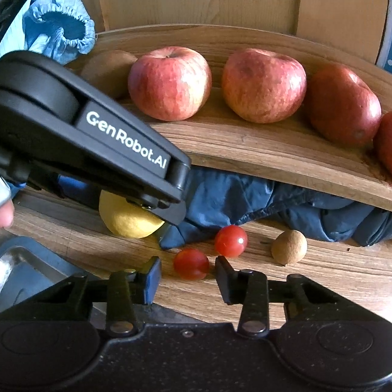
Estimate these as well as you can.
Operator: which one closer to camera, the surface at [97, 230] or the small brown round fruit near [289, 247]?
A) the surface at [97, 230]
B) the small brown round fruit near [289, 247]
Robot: B
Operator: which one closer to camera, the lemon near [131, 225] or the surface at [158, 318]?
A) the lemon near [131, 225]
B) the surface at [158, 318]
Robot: B
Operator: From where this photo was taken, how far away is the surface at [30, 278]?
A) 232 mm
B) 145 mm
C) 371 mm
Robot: B
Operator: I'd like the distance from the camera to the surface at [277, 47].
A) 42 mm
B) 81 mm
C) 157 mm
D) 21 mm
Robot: C
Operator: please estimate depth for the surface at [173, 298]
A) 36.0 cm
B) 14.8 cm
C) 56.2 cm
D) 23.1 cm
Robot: B
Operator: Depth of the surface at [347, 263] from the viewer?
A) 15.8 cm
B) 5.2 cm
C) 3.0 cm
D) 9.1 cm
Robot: A
